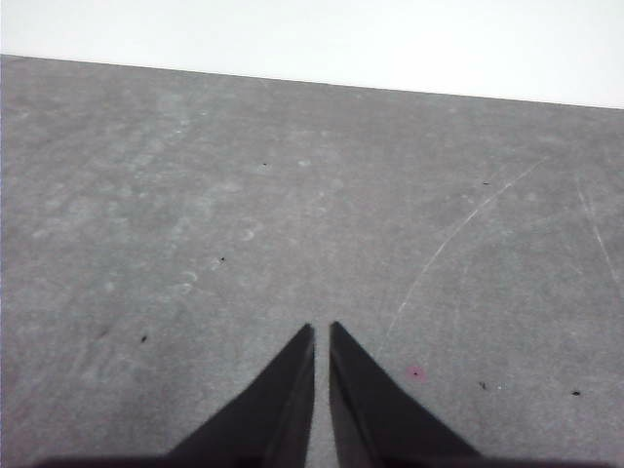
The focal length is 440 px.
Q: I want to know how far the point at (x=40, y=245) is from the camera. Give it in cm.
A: approximately 32.2 centimeters
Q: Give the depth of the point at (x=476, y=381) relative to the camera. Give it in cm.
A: approximately 25.1 centimeters
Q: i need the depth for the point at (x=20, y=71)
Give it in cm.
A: approximately 63.8 centimeters
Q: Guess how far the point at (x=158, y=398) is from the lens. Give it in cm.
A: approximately 22.8 centimeters
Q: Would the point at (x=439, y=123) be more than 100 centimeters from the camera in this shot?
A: no
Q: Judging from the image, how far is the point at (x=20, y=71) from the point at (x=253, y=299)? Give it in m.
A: approximately 0.592 meters
